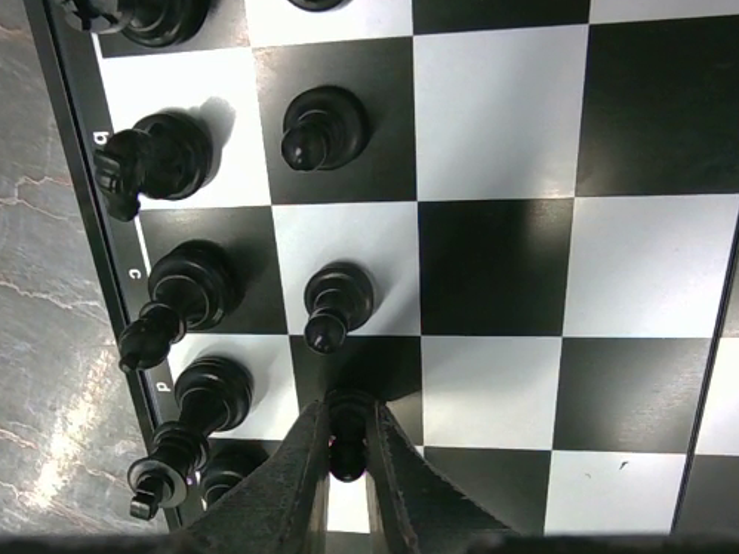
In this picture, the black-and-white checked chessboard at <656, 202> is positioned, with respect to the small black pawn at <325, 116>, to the right.
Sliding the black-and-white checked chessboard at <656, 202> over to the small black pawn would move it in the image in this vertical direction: up.
